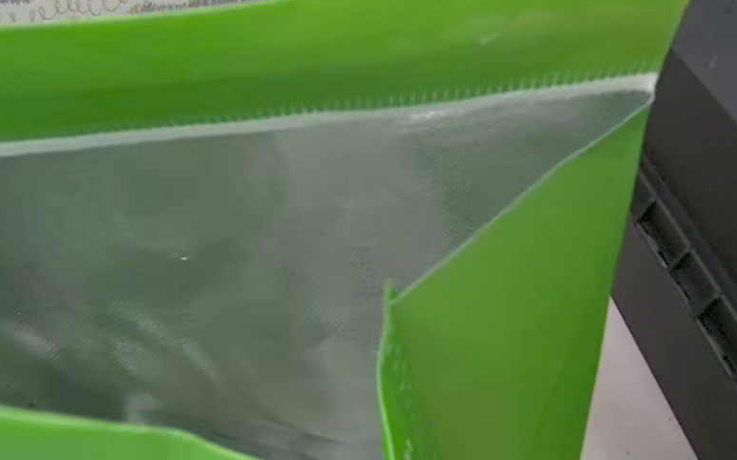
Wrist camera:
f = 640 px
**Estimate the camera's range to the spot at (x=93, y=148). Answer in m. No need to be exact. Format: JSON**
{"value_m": 0.13}

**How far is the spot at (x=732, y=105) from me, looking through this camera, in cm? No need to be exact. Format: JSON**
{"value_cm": 26}

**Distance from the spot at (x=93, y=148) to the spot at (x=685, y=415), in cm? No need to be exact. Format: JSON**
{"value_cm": 32}

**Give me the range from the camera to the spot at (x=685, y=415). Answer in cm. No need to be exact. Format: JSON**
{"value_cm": 33}

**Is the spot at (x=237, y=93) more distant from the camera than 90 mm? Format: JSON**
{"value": true}

